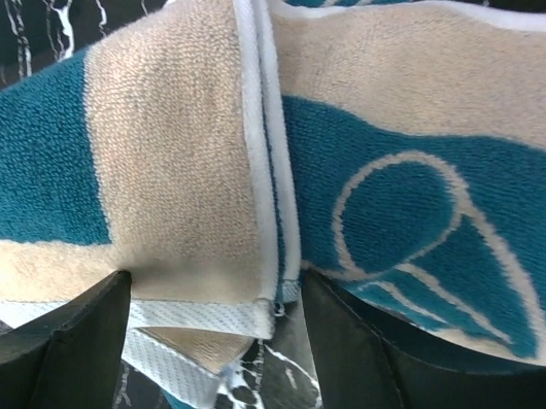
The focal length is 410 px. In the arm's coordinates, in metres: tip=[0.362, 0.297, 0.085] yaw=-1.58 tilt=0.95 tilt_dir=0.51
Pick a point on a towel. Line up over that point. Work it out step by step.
Towel: pixel (247, 137)
Spot straight below the gripper: (215, 282)
Offset right in the image ~ 0.023 m
Offset up in the image ~ 0.049 m
Image right, in the arm's axes = (cos(yaw), sin(yaw)) = (cos(-1.58), sin(-1.58)) = (-0.009, -1.000)
Image up, in the arm's axes = (-sin(yaw), cos(yaw)) = (1.000, -0.009)
Move = offset right * image right + offset up * image up = 0.023 * (-0.009, -1.000) + 0.049 * (1.000, -0.009) = (0.049, -0.023) m
Goal = tip + move = (0.362, 0.297) + (0.049, -0.023) = (0.411, 0.274) m
Length of the move = sqrt(0.049**2 + (-0.023)**2) = 0.054 m
Lined up to begin with (within 0.02 m)? 0.054 >= 0.02, so no
